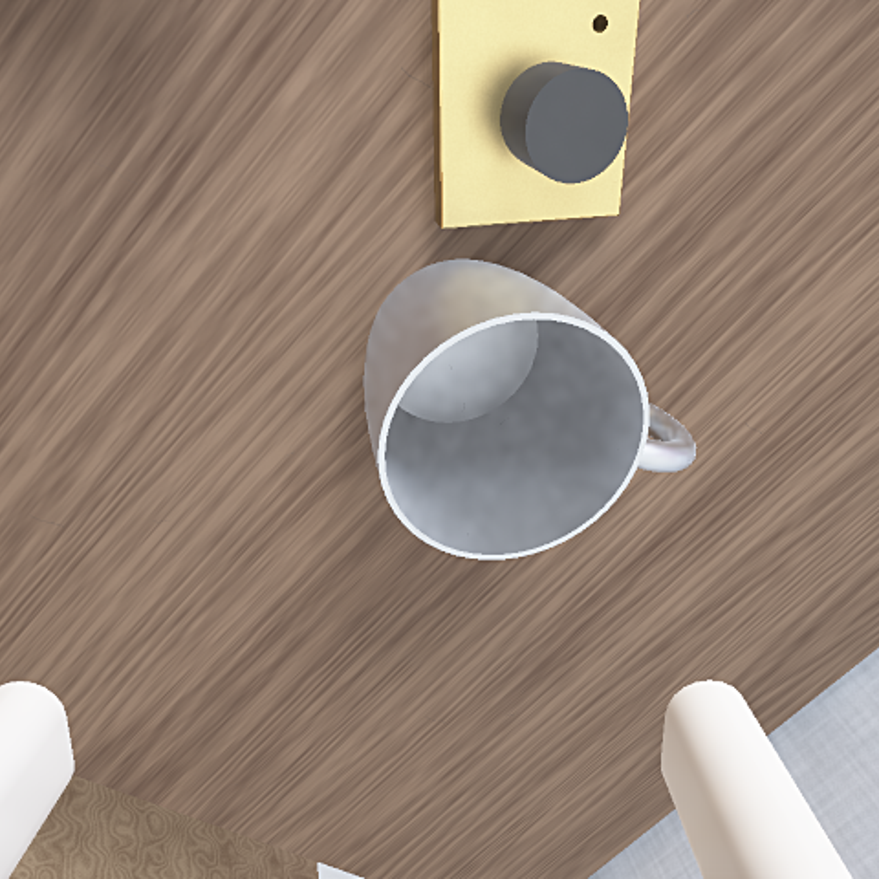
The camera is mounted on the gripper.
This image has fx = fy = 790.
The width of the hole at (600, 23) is 0.005 m.
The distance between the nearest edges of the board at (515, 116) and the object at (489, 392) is 0.011 m.
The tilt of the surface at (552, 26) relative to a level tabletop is 0 deg.
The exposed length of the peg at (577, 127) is 0.025 m.
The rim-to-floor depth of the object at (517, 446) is 0.072 m.
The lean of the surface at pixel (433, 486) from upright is 4 deg.
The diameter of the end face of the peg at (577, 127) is 0.030 m.
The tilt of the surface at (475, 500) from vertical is 3 deg.
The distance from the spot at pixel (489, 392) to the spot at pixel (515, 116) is 0.101 m.
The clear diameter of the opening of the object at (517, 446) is 0.075 m.
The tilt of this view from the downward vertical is 32 deg.
